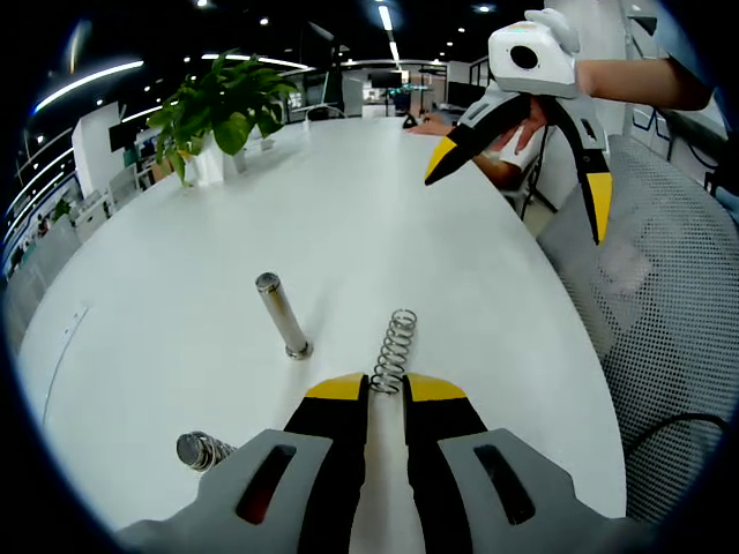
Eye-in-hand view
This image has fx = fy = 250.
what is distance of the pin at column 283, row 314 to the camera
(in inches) 4.3 inches
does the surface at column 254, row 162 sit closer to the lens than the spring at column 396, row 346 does No
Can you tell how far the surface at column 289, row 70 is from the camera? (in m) 4.065 meters
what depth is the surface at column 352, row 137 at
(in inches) 27.8 inches
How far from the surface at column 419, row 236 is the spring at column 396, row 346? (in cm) 12.3 centimeters
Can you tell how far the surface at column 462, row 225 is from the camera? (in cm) 24.6 centimeters
